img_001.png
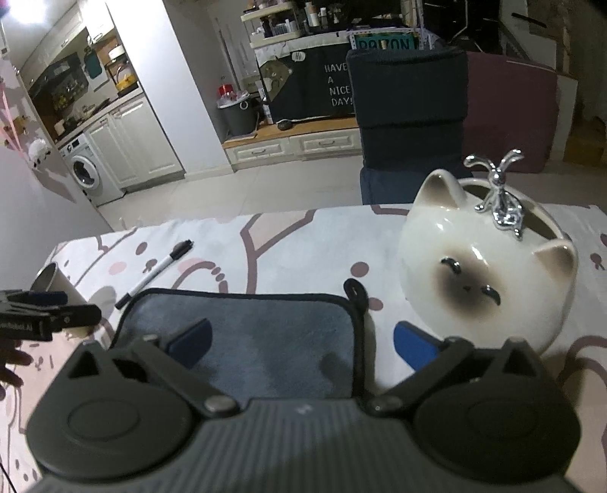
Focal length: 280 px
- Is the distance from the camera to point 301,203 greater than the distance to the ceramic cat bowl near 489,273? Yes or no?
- Yes.
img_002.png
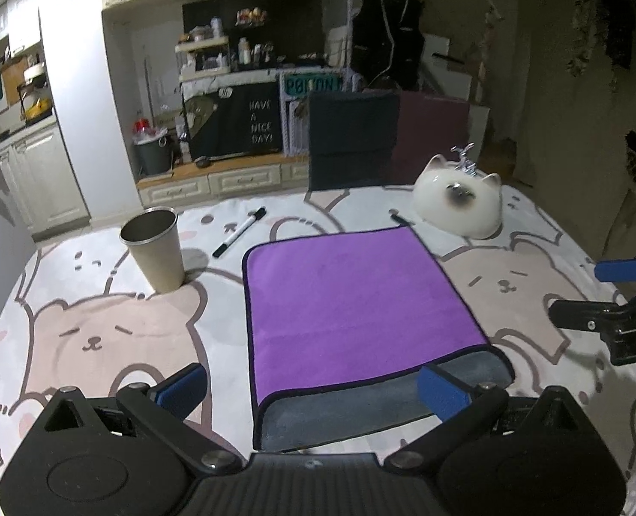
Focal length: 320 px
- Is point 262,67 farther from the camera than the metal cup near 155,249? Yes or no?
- Yes.
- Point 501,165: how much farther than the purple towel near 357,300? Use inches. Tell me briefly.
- About 79.3 in further away.
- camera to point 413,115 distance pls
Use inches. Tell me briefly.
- Its depth is about 70.9 in.
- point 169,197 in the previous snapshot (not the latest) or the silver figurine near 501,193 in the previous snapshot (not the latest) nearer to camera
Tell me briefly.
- The silver figurine near 501,193 in the previous snapshot (not the latest), I think.
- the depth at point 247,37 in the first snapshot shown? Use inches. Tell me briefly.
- About 63.4 in from the camera.
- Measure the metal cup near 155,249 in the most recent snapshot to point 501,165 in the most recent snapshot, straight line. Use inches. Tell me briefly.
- I get 113.2 in.
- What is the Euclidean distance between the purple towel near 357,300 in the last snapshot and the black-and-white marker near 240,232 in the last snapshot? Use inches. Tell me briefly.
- I get 9.4 in.
